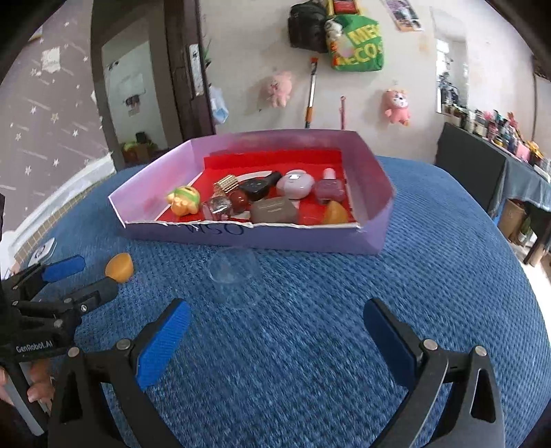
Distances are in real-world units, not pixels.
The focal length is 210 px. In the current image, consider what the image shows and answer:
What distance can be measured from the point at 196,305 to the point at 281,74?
4.478 feet

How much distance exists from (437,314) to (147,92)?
4793 millimetres

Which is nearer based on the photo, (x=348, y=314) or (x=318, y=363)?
(x=318, y=363)

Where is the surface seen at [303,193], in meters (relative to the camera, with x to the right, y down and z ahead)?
(0.035, -0.057, 0.260)

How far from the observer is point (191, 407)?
3.84 inches

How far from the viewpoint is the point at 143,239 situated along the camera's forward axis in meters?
0.238

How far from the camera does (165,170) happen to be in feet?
1.013

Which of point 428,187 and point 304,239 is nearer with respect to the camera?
point 304,239

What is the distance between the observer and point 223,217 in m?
0.234

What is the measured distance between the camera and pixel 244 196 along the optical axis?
25.1 centimetres

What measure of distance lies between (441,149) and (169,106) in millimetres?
2011

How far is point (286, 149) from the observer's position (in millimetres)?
342

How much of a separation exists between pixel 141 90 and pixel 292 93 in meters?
3.845

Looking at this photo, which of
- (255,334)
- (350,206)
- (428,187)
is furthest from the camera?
(428,187)

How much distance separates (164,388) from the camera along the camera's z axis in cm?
10.6

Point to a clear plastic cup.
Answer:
[236, 276]

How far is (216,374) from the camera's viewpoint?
11.7 cm

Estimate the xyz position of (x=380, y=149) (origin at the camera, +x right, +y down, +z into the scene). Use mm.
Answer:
(713, -615, 1233)
